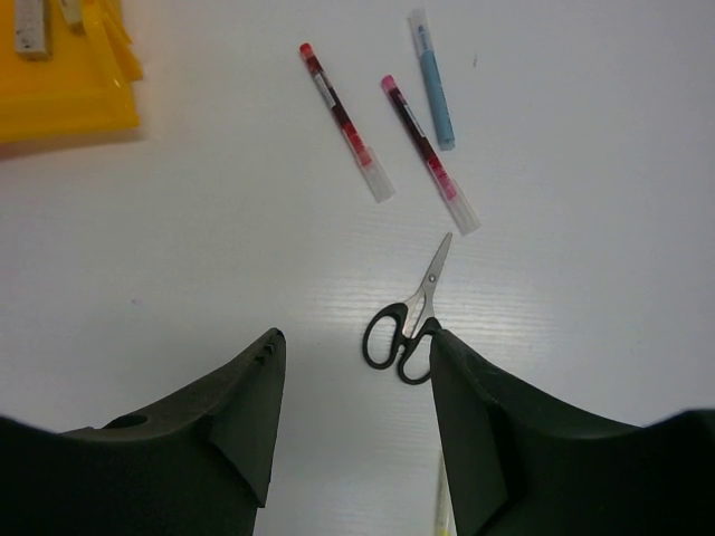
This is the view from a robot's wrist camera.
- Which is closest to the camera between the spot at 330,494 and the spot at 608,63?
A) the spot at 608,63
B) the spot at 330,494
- B
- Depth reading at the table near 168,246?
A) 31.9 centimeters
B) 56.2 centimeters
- A
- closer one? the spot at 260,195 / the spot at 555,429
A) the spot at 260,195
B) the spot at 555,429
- B
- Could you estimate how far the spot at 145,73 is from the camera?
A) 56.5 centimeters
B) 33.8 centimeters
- B
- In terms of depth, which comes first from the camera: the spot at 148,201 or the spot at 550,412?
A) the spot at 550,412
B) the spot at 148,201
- A
